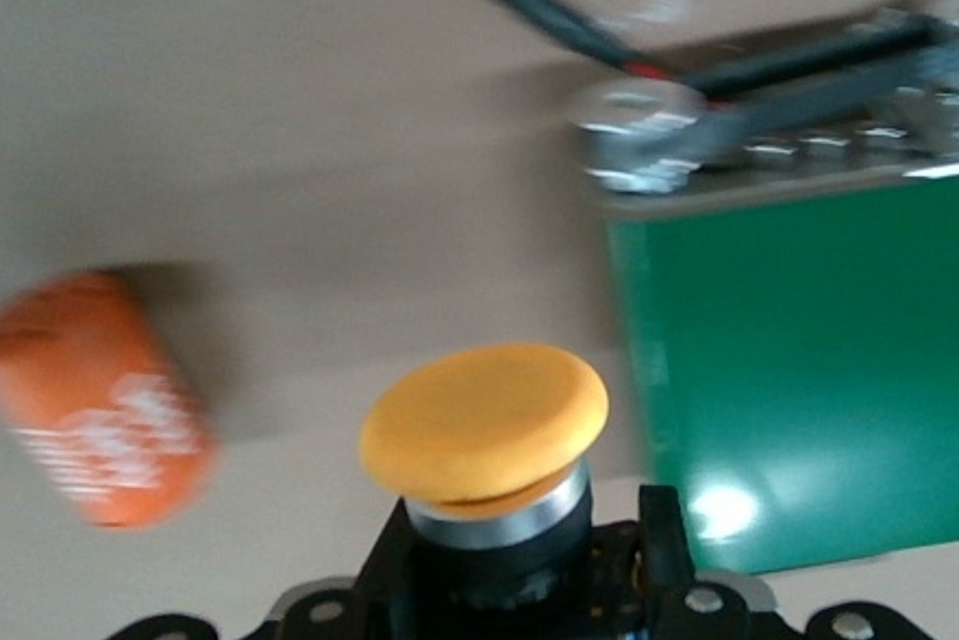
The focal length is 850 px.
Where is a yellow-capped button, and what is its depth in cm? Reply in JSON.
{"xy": [483, 427], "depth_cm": 12.7}
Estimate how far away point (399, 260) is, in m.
0.29
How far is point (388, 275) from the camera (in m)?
0.30
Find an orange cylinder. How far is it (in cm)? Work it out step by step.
Location: (92, 395)
Edge pixels: (30, 288), (158, 520)
Size in pixels = sqrt((158 - 30)**2 + (520 - 288)**2) = 265 px
Real size ~ 9.0 cm
Distance from the camera = focal length * real size / size in pixels = 850 * 9.0 / 265 = 28.9 cm
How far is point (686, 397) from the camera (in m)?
0.24
